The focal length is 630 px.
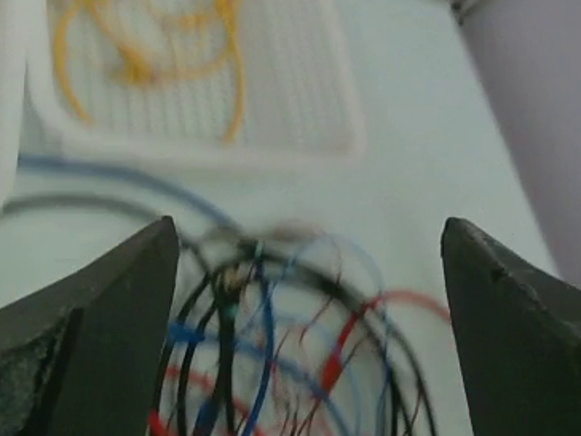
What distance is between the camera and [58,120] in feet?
1.08

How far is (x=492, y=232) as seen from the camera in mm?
696

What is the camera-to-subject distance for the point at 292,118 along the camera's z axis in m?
0.54

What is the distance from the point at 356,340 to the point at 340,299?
37mm

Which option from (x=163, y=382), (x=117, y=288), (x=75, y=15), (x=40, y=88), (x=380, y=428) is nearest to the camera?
(x=117, y=288)

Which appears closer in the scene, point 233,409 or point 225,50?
point 233,409

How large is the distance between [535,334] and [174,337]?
35.8cm

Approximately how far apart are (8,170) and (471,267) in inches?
9.99

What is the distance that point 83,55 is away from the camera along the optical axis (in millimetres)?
463

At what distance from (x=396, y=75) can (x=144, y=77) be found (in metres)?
0.32

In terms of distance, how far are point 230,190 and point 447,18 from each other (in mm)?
466

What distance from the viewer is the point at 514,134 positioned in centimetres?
90.8

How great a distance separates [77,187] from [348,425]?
272mm

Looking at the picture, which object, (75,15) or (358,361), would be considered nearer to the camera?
(75,15)

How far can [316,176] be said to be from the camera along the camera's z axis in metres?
0.57

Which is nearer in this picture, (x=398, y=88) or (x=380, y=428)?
(x=380, y=428)

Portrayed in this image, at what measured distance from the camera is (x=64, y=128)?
331 mm

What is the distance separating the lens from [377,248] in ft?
1.92

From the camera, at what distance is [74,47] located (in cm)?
45.9

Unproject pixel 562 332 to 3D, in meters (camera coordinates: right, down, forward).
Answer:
(0.036, 0.015, 0.082)

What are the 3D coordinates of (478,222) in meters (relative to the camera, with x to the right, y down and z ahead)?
(0.208, 0.005, 0.687)

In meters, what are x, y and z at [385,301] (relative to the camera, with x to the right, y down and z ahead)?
(0.085, 0.073, 0.562)

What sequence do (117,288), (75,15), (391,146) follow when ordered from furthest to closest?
(391,146)
(75,15)
(117,288)
